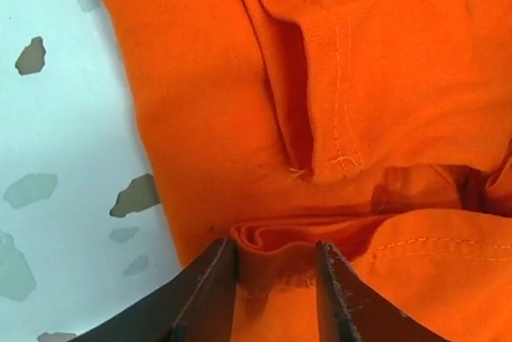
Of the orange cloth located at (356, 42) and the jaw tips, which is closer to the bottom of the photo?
The jaw tips are nearer the bottom of the photo than the orange cloth located at (356, 42).
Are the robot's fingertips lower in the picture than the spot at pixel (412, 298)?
No.
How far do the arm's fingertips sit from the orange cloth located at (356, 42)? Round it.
The fingertips are 7 cm from the orange cloth located at (356, 42).
